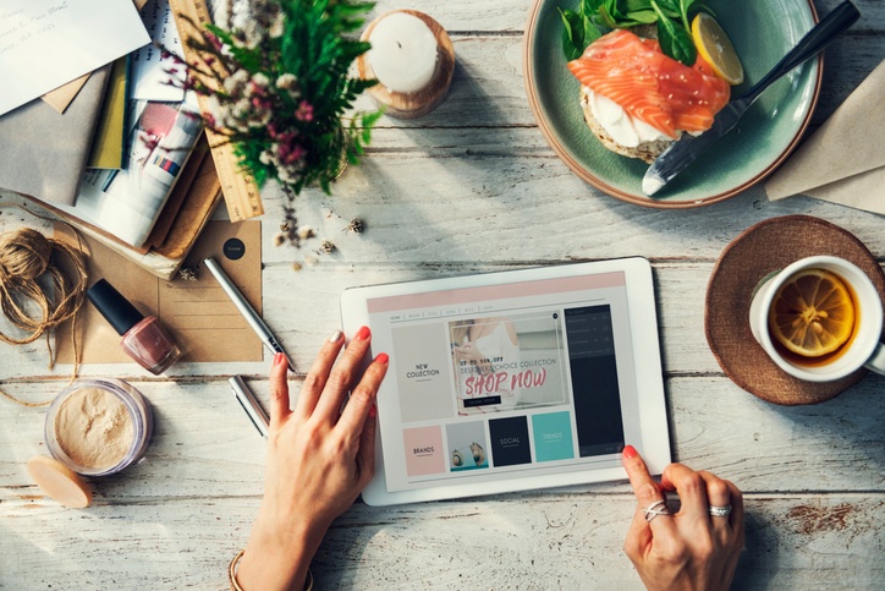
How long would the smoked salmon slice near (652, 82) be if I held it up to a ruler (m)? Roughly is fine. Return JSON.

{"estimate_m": 0.10}

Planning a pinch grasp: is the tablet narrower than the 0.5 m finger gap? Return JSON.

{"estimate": true}

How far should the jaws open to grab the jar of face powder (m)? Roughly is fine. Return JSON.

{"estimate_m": 0.08}

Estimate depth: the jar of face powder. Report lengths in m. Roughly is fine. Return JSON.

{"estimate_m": 0.67}

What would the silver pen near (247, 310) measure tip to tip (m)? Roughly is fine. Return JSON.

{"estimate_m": 0.11}

